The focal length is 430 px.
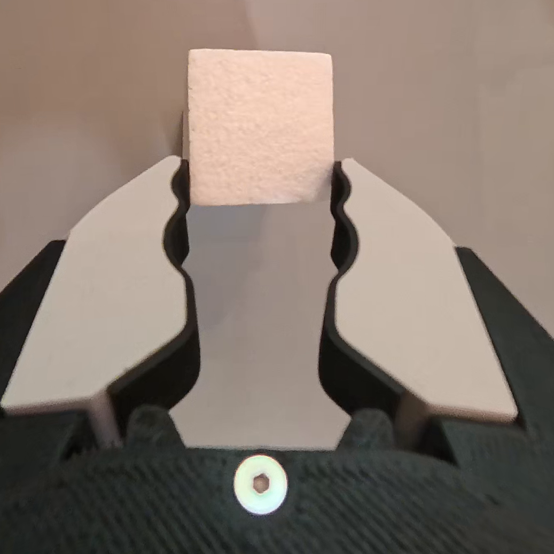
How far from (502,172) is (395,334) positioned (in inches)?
9.33

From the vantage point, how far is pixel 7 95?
193mm

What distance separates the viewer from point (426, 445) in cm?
7.2

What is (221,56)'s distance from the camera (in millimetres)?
121

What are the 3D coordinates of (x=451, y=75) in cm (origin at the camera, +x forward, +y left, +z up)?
(24.6, -10.7, 12.6)

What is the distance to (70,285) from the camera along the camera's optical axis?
3.26 inches

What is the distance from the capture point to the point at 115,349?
0.241ft

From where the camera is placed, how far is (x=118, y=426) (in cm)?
7.2

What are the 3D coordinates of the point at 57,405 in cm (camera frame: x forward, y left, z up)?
(6.7, 3.2, -1.7)

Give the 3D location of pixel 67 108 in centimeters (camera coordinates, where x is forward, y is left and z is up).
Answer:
(20.1, 10.7, 8.7)

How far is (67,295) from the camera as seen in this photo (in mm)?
81

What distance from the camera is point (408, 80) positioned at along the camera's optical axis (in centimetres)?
24.1

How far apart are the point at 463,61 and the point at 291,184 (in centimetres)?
18.8

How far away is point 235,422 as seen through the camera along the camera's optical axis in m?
0.254
